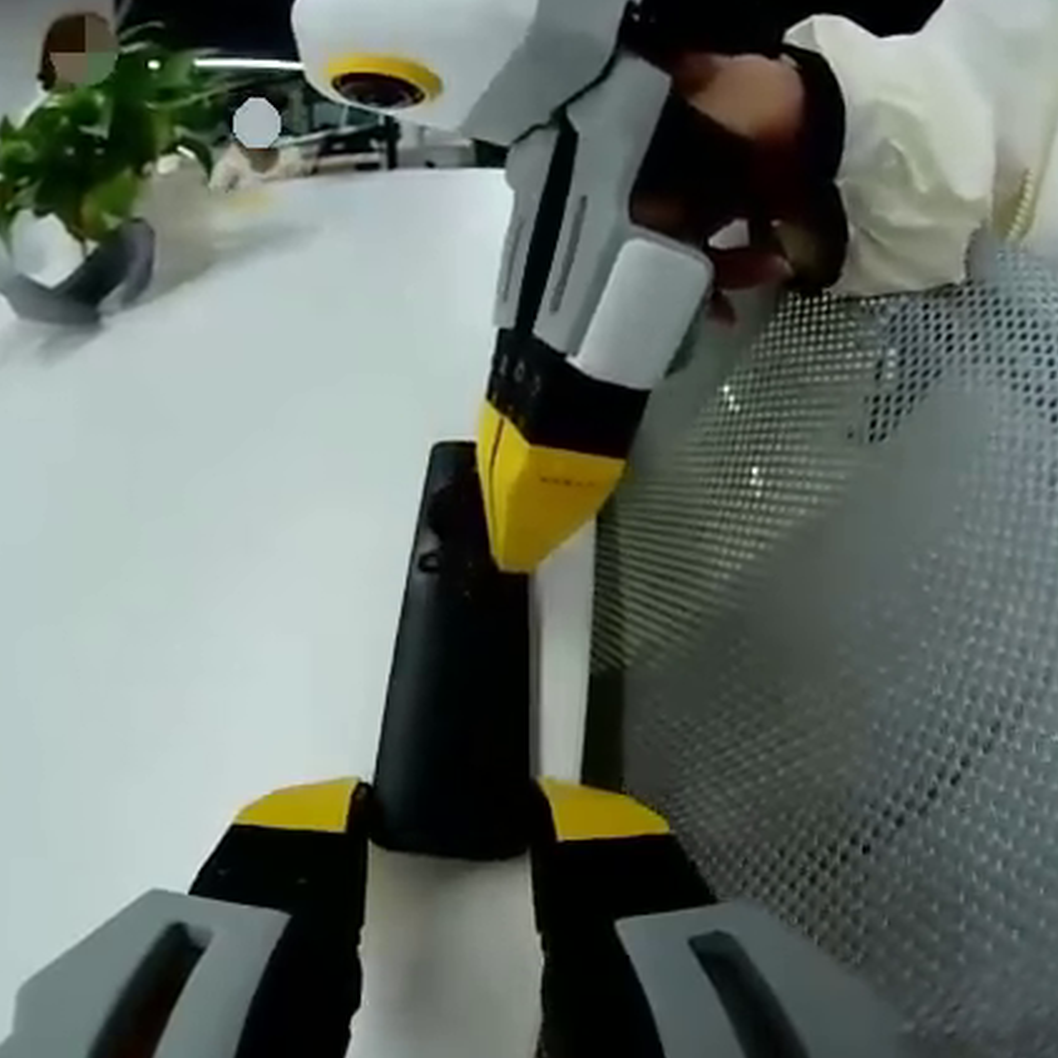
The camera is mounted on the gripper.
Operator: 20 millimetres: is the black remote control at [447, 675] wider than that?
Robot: Yes.
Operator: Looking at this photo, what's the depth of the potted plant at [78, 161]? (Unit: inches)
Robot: 13.5 inches.
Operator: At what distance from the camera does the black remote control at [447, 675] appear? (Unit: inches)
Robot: 5.3 inches.
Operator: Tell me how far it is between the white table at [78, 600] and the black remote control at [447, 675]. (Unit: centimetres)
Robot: 14.9 centimetres.
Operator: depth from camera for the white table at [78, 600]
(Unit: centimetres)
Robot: 16.7 centimetres.
